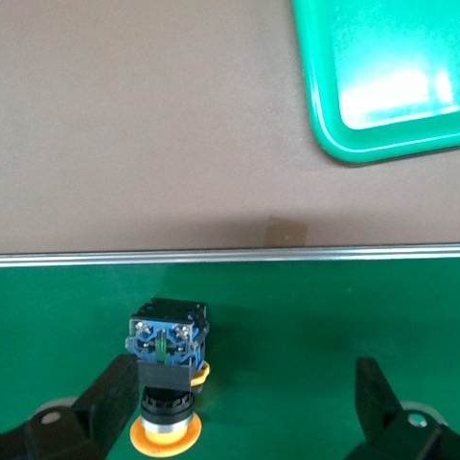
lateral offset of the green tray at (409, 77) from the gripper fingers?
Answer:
Probably 4.0 inches to the right.
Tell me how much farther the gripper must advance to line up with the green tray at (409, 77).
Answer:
Around 3.8 inches forward.
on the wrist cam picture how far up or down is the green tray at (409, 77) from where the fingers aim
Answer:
That's 6.0 inches up, gripper frame.
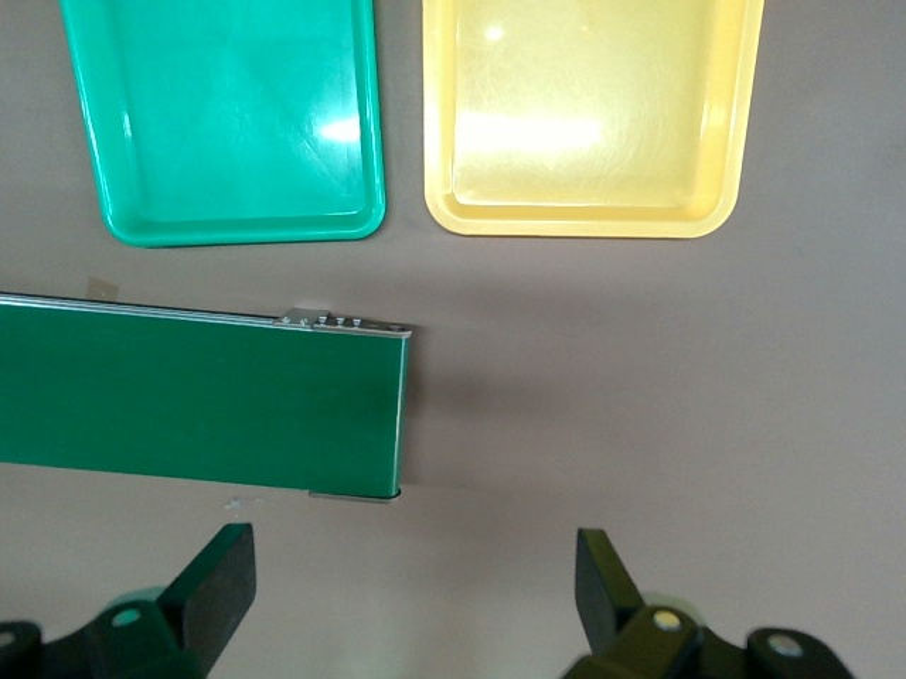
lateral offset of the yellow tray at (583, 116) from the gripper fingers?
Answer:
Probably 4.9 inches to the right.
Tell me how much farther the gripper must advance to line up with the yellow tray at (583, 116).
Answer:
Around 13.2 inches forward.
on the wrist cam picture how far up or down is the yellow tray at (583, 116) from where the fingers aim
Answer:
That's 8.6 inches up, gripper frame.
